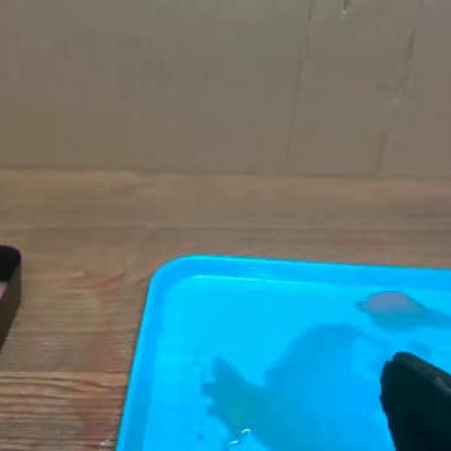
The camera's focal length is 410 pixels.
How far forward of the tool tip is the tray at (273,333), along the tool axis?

The approach-axis offset between the TCP and the tray at (273,333) is 185 mm.

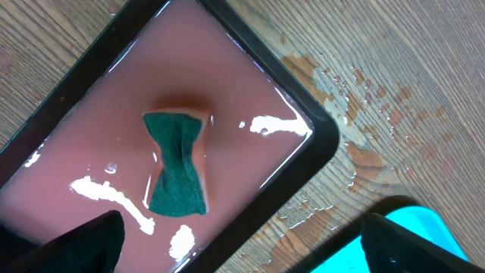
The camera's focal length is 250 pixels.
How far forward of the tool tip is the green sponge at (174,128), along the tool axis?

The approach-axis offset between the TCP and the green sponge at (174,128) is 104 mm.

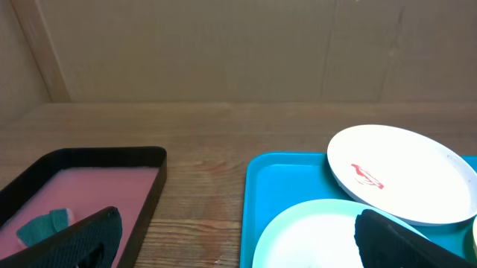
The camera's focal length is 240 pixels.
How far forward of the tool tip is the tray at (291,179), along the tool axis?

The approach-axis offset between the TCP and the tray at (291,179) is 218 mm.

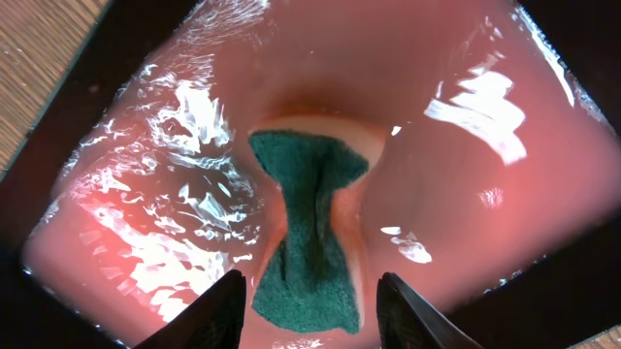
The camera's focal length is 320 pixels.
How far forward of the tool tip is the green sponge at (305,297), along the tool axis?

The approach-axis offset between the TCP and the green sponge at (305,297) is 23 mm.

